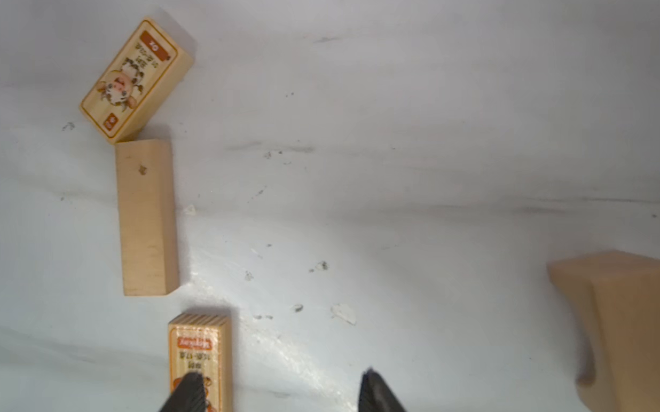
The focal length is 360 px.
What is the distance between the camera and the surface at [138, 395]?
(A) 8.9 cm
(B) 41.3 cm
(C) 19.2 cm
C
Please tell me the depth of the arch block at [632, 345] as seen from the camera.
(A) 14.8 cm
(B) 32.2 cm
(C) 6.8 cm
A
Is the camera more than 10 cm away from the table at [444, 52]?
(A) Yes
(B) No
A
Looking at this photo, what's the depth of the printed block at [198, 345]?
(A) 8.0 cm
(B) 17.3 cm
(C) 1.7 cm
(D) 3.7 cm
B
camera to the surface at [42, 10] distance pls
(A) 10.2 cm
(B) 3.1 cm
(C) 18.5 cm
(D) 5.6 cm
C
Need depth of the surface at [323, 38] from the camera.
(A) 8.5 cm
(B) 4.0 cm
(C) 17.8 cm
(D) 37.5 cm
C
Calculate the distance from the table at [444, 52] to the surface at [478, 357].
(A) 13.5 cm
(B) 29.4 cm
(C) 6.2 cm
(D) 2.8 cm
A
